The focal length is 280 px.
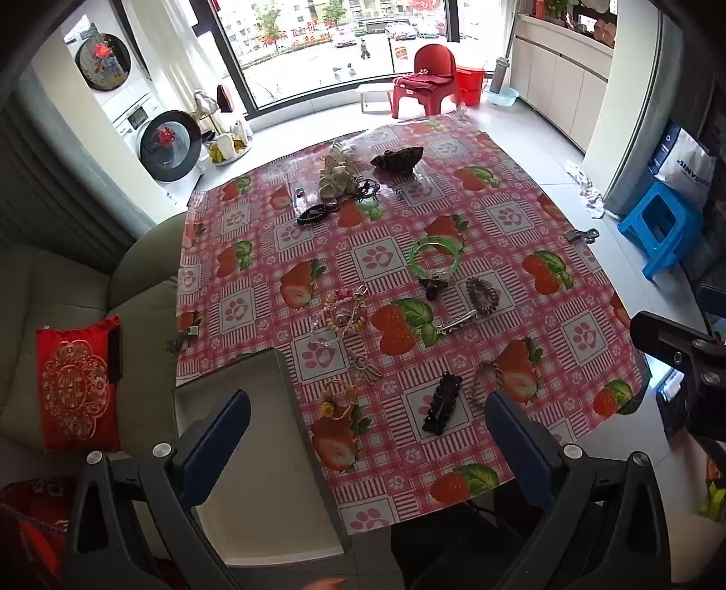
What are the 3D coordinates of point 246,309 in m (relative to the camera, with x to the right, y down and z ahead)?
(-0.205, 0.000, 0.450)

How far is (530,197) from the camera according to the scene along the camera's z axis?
46.0cm

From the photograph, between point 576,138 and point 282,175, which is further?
point 576,138

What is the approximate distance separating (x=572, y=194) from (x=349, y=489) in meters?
1.67

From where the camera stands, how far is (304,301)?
0.44 m

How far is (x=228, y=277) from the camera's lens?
19.18 inches

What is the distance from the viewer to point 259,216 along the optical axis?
550 mm

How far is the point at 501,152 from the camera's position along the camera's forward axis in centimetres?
52.8

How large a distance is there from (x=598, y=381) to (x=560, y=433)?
0.10 m

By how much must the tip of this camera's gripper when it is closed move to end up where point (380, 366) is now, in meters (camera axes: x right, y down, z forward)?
(0.019, 0.042, 0.240)

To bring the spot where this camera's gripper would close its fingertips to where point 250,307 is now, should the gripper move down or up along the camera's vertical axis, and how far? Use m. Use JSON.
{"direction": "up", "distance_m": 0.037}

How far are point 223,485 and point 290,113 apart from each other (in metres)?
2.53

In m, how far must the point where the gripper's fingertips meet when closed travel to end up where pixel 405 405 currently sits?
0.24

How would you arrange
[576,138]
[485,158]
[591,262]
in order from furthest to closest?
[576,138] > [485,158] > [591,262]

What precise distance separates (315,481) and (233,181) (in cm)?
71.7

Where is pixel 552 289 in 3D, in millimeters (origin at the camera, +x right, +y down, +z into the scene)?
(295, -31, 371)

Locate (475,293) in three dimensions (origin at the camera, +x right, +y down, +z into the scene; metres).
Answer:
(0.160, -0.023, 0.387)

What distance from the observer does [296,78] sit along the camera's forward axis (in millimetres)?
1724

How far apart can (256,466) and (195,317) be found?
30.3 centimetres

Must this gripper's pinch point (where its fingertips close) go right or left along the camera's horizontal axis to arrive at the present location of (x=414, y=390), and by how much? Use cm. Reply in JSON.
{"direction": "right", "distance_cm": 6.3}

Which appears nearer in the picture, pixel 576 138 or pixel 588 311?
pixel 588 311

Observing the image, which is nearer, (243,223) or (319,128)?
(243,223)

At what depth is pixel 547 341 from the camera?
341mm

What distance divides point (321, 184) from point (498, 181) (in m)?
0.36

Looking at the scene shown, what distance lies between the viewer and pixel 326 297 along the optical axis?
0.42m

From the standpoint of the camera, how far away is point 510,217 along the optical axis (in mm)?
443

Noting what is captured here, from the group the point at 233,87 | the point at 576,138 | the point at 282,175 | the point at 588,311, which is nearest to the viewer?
the point at 588,311
